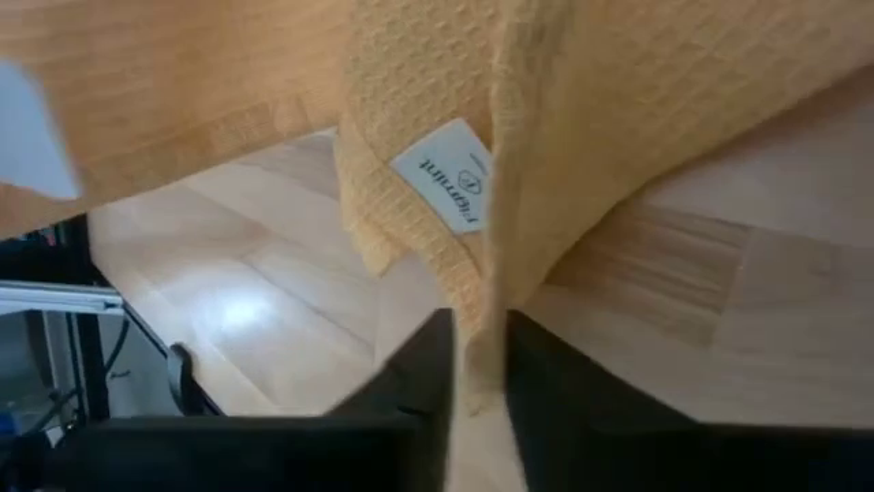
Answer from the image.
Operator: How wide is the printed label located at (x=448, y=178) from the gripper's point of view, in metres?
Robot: Approx. 0.021 meters.
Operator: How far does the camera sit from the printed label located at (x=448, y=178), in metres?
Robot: Approx. 0.105 meters.
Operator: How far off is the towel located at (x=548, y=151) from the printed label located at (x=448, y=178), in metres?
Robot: Approx. 0.024 meters.
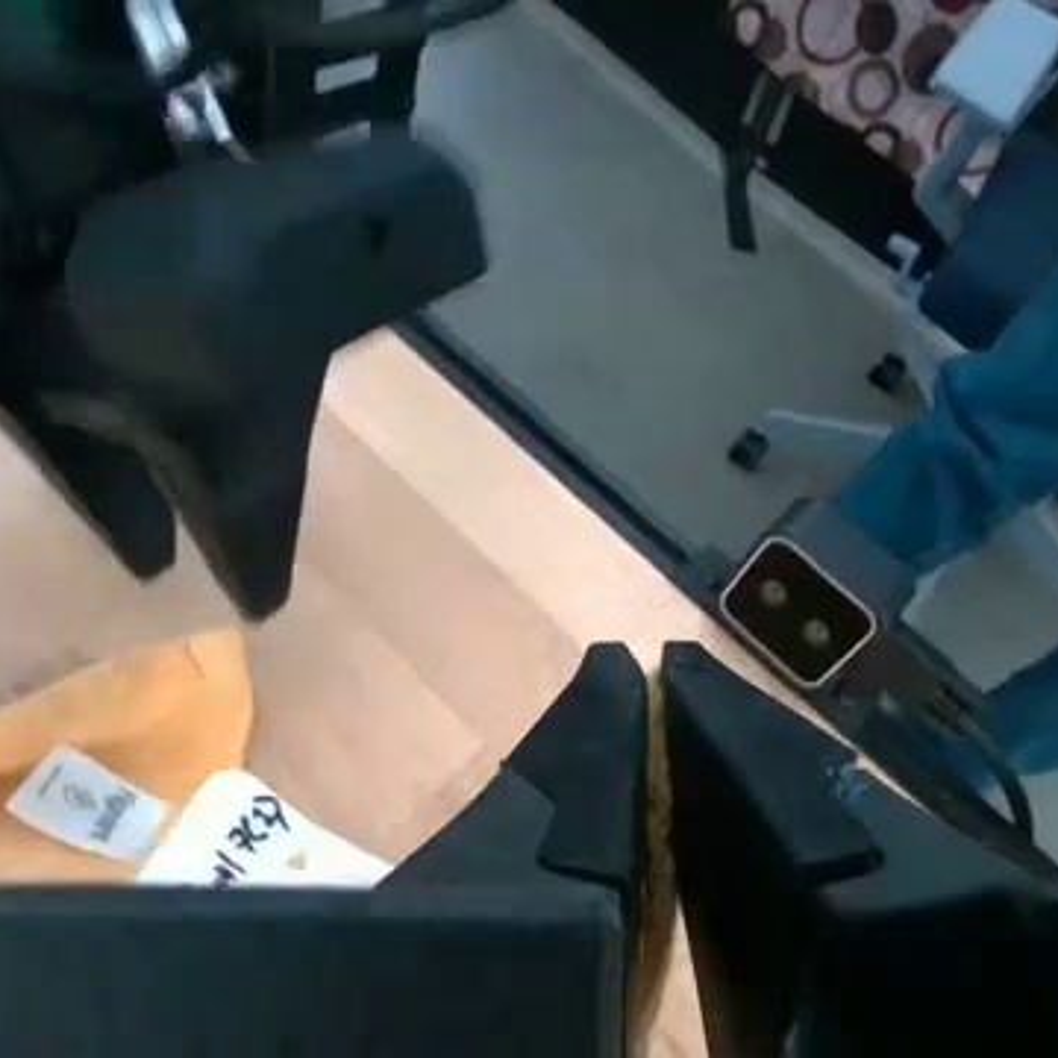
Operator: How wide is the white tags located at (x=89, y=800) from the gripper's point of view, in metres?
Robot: Approx. 0.019 meters.
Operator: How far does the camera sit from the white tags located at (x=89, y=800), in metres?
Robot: Approx. 0.231 meters.
